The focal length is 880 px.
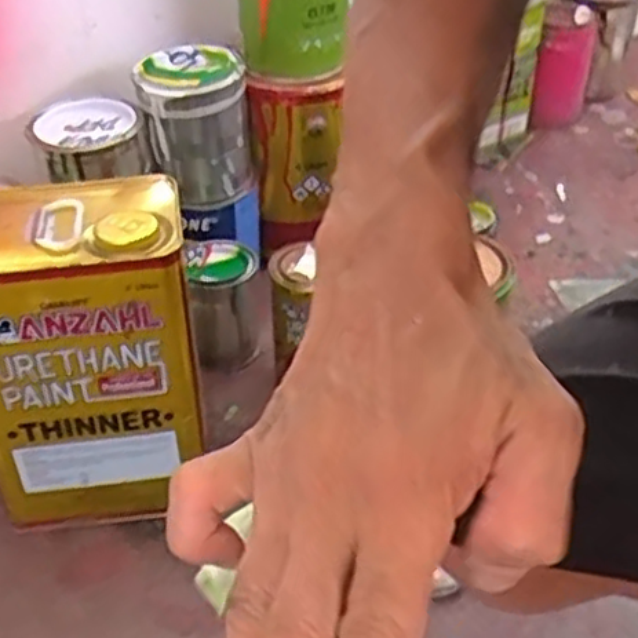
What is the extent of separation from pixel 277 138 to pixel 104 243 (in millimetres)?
337

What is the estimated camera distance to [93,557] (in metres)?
0.68

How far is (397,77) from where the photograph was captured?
0.34 meters

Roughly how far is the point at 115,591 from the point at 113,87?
1.675 feet

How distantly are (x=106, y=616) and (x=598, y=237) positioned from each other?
68.6 cm

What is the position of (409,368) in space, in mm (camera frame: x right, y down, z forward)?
(29, 16, 281)

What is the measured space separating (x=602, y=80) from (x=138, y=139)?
0.78 m

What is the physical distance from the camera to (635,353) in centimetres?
42.1

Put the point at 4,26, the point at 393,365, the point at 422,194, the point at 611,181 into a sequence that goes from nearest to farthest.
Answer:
the point at 393,365 → the point at 422,194 → the point at 4,26 → the point at 611,181

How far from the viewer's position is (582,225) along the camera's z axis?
1037 mm

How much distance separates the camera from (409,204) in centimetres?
31.5

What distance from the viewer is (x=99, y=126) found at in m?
0.78

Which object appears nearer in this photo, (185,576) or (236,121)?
(185,576)

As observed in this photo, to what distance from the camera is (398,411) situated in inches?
10.74

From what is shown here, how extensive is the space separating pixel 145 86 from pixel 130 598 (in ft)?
1.41

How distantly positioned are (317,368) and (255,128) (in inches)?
23.29

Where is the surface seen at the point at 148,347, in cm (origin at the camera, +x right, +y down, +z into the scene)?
(-11.7, 2.0, 59.5)

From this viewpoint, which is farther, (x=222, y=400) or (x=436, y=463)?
(x=222, y=400)

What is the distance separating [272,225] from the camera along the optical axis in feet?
3.07

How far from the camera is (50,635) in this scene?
2.040ft

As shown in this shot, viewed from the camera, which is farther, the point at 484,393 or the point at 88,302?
the point at 88,302

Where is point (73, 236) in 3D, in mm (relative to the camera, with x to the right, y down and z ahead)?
(-163, -55, 579)

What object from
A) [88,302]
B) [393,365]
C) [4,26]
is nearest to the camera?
[393,365]
